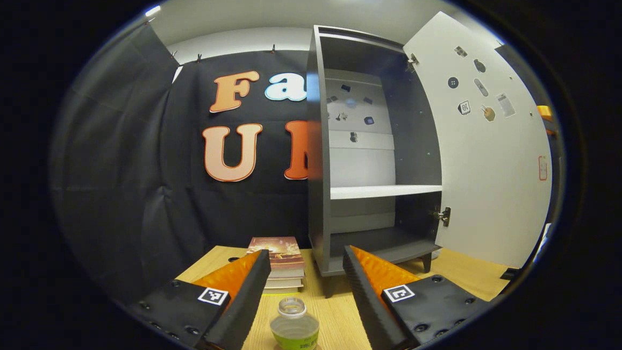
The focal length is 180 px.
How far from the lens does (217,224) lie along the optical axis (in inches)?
28.79

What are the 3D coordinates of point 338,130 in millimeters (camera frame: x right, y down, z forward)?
(111, -198, 648)

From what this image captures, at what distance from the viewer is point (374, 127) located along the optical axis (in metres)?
0.661

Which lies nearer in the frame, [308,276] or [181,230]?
[308,276]

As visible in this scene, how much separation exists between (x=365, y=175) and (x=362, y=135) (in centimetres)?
18.2

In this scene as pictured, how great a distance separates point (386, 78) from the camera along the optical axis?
63.1cm

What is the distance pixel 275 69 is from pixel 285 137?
1.612 ft

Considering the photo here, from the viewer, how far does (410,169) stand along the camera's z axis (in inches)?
22.08

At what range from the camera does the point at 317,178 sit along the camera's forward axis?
425 millimetres

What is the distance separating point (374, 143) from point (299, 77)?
1.864 ft

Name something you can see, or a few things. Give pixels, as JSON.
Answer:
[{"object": "cabinet door", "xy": [485, 149]}, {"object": "bottle", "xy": [294, 328]}]

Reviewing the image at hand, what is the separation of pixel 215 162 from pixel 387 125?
0.809 metres

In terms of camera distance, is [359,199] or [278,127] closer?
[359,199]

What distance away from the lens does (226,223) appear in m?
0.736

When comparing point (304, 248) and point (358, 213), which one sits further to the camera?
point (304, 248)

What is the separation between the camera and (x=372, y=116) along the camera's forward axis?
2.180ft

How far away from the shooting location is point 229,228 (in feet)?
2.420

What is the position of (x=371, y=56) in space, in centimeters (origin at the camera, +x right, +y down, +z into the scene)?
(25.7, -54.5, 51.0)
